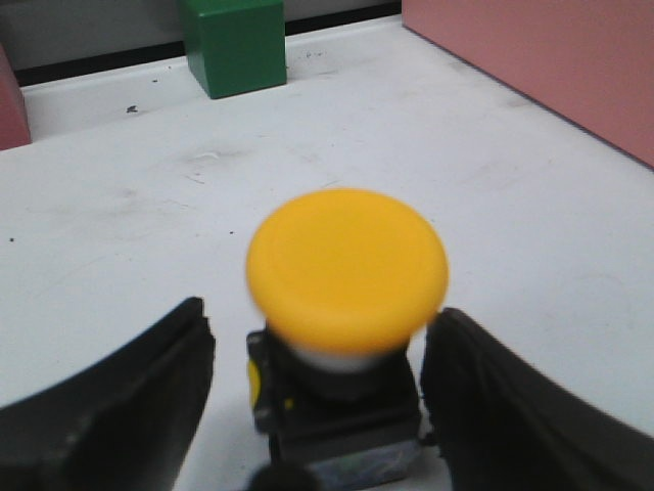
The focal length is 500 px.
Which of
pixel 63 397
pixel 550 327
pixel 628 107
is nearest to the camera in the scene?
pixel 63 397

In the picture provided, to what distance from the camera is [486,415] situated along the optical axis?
8.9cm

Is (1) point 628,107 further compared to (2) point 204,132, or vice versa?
(2) point 204,132

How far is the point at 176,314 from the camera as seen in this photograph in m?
0.103

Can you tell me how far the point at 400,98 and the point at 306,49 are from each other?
0.296ft

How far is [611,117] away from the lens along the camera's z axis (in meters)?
0.245

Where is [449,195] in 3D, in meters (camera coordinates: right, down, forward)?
(0.056, -0.012, 0.230)

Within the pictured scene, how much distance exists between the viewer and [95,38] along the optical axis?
311 millimetres

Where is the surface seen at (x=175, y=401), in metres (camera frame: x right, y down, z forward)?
(-0.028, 0.033, 0.094)

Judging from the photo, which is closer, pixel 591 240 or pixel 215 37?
pixel 591 240

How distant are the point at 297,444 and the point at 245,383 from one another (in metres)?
0.051

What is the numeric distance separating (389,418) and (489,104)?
0.225 meters

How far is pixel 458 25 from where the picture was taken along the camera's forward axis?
31.9cm

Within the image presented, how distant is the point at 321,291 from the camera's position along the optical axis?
89mm

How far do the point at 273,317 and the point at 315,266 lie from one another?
0.040ft

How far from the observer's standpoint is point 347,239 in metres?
0.098

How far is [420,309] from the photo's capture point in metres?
0.089

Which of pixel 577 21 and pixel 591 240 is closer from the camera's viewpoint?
pixel 591 240

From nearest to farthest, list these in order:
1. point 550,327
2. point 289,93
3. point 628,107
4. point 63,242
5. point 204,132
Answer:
1. point 550,327
2. point 63,242
3. point 628,107
4. point 204,132
5. point 289,93

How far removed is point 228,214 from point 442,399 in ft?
0.450

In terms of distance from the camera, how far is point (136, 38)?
32.2 cm

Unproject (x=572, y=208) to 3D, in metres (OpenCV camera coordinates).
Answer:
(0.108, -0.006, 0.222)

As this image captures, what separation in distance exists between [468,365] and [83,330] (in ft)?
0.440
